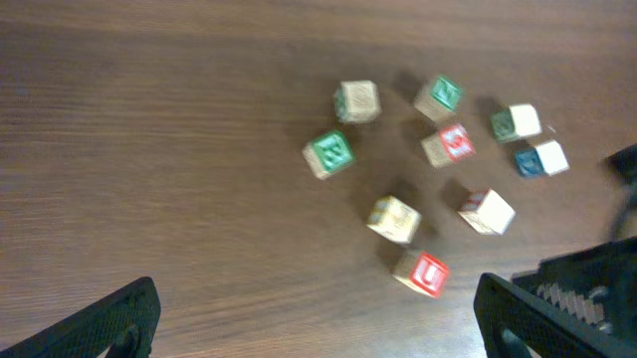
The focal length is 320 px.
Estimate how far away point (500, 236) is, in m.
0.35
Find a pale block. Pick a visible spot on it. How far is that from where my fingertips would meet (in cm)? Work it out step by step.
Where the fingertips would meet: pixel (315, 294), depth ≈ 9.5 cm
Pale block: pixel (394, 219), depth ≈ 28.8 cm
Forward = object depth − fingertip depth = 28.8 − 9.5 = 19.3 cm
Right of the fingertips ≈ 6.8 cm
Down from the fingertips ≈ 0.1 cm
Distance = √(forward² + right² + down²) = √(19.3² + 6.8² + 0.1²) = 20.5 cm
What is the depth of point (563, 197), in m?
0.38
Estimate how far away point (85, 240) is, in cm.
25.7
